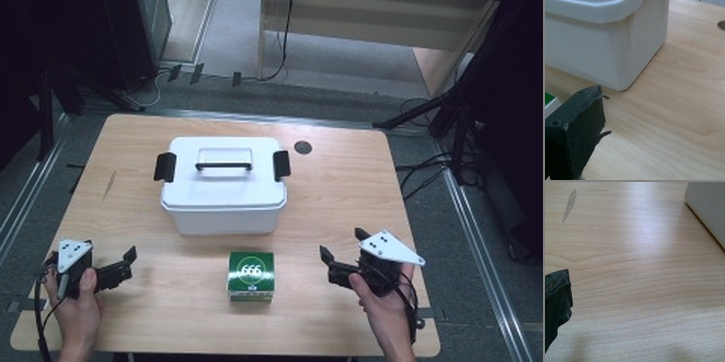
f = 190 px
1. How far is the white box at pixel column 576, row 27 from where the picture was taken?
22.4 centimetres.
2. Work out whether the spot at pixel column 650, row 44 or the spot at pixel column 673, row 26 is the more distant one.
The spot at pixel column 673, row 26.
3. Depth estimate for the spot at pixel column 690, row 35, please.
36.8 centimetres.
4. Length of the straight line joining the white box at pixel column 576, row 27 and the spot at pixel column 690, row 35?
22.8 centimetres.
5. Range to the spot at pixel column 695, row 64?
31.0 centimetres.
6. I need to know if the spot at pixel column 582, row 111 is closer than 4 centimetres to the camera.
No.
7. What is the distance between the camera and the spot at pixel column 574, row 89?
29.6 centimetres.
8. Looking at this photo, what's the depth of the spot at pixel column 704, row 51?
33.3 centimetres.
